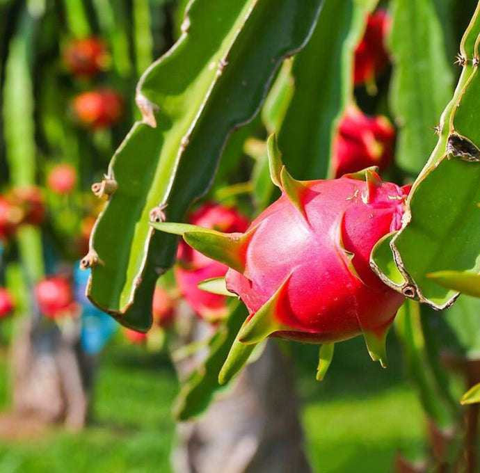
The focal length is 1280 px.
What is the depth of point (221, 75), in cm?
93.5
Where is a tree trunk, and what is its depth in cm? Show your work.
Location: (49, 374)
Opposite edges: (35, 321), (70, 428)
Size in the image = sqrt((70 - 35)^2 + (428 - 321)^2) = 113 px
True size ≈ 32.0 cm
Depth = focal length * true size / size in the image = 1280 * 32.0 / 113 = 362.5 cm
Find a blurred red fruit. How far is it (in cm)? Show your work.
Location: (204, 263)
Opposite edges: (197, 314), (216, 204)
Size in the image = sqrt((216 - 197)^2 + (314 - 204)^2) = 112 px
True size ≈ 9.7 cm
Depth = focal length * true size / size in the image = 1280 * 9.7 / 112 = 110.9 cm
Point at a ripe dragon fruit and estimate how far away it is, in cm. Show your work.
Location: (310, 260)
Opposite edges: (156, 227), (398, 229)
Size in the image = sqrt((398 - 156)^2 + (229 - 227)^2) = 242 px
True size ≈ 14.4 cm
Depth = focal length * true size / size in the image = 1280 * 14.4 / 242 = 76.2 cm
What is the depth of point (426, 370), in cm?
112.7
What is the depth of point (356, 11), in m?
1.10
